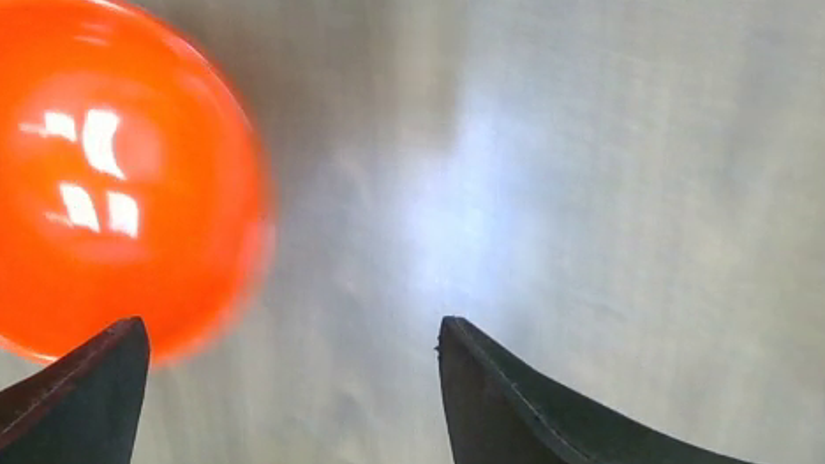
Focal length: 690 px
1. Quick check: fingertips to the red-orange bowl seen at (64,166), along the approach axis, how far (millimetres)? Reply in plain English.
The red-orange bowl seen at (64,166) lies ahead of the gripper tips, along the gripper axis, by 80 millimeters.
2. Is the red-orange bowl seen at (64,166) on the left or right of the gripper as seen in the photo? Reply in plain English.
With respect to the fingers, the red-orange bowl seen at (64,166) is located on the left.
